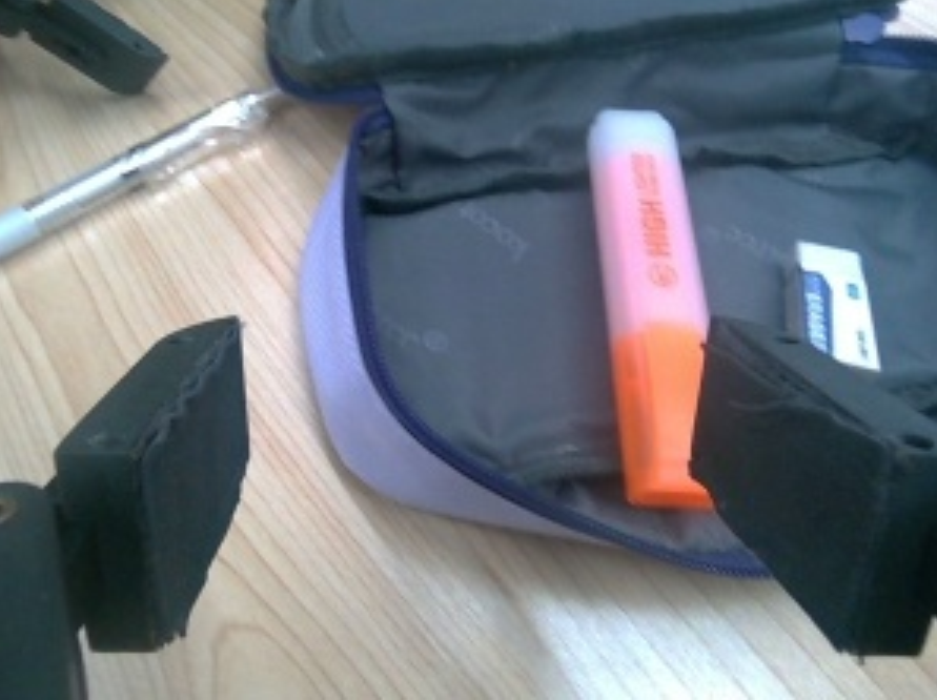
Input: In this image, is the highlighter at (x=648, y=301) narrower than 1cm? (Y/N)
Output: N
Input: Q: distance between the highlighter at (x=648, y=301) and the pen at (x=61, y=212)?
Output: Roughly 6.9in.
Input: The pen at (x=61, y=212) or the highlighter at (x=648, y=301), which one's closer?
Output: The nearer one is the highlighter.
